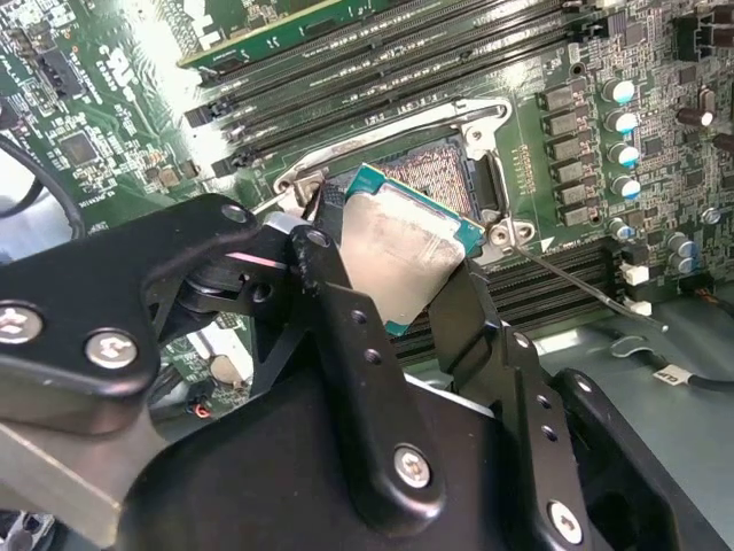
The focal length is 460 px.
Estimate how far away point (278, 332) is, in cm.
10.8
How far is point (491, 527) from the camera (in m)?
0.068
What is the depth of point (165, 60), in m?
0.172
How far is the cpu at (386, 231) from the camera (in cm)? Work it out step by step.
Physical span ≈ 4.5 cm
Opposite edges: (345, 192), (442, 286)
Apparent span = √((442 − 345)² + (286 − 192)²) = 135 px
Distance from the camera = focal length × physical span / apparent span = 460 × 4.5 / 135 = 15.3 cm
